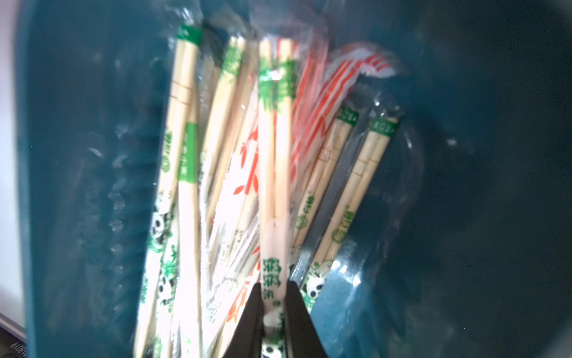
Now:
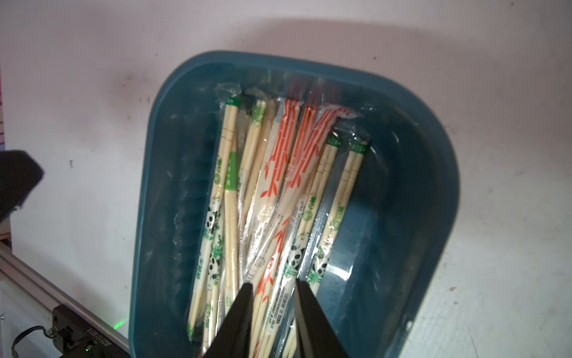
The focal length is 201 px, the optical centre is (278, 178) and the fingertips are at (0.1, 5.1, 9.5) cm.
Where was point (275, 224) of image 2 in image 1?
[254, 235]
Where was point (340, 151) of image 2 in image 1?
[354, 131]
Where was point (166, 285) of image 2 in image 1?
[104, 306]
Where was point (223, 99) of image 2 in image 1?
[172, 31]
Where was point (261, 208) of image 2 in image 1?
[235, 210]
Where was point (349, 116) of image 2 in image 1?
[382, 73]
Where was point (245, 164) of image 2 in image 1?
[210, 143]
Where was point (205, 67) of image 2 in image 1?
out of view
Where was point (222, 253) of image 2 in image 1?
[178, 270]
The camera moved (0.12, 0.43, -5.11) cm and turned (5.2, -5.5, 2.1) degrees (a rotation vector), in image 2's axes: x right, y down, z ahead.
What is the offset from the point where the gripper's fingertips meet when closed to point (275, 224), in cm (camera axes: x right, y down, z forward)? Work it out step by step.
Same point in image 1: (254, 235)
Lens distortion: small
Without the rotation = (254, 235) rotated by (-5.2, 5.5, -2.1) degrees = (275, 255)
Parallax in y = 255 - 224 = 31 px
Pixels from centre = 255 - 178 = 77 px
Depth = (focal length × move down - pixels from centre × move ahead) / parallax = (201 × 0.43 - 77 × (-5.11)) / 31 = (86.43 - (-393.47)) / 31 = 479.9 / 31 = 15.5 cm
Right of the camera ≈ -0.2 cm
Down from the camera ≈ 3.3 cm
From the fingertips = (right, down, depth) - fingertips = (-0.2, 3.3, 15.5) - (0.1, 5.1, 9.5) = (-0.3, -1.8, 6.0) cm
Is that point where the fingertips would close? no
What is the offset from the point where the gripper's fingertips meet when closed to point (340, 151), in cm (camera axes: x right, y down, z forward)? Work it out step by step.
Same point in image 1: (354, 131)
Lens distortion: small
Without the rotation = (354, 131) rotated by (-5.2, 5.5, -2.1) degrees = (374, 145)
Parallax in x = 374 - 340 = 34 px
Pixels from centre = 374 - 278 = 96 px
Depth = (focal length × move right - pixels from centre × move ahead) / parallax = (201 × 0.12 - 96 × (-5.11)) / 34 = (24.12 - (-490.56)) / 34 = 514.68 / 34 = 15.1 cm
Right of the camera = (x - centre x) × depth / focal length = (340 - 278) × 15.1 / 201 = 4.7 cm
Down from the camera = (y - centre y) × depth / focal length = (151 - 178) × 15.1 / 201 = -2.0 cm
From the fingertips = (right, down, depth) - fingertips = (4.7, -2.0, 15.1) - (0.1, 5.1, 9.5) = (4.6, -7.1, 5.6) cm
Is that point where the fingertips would close? no
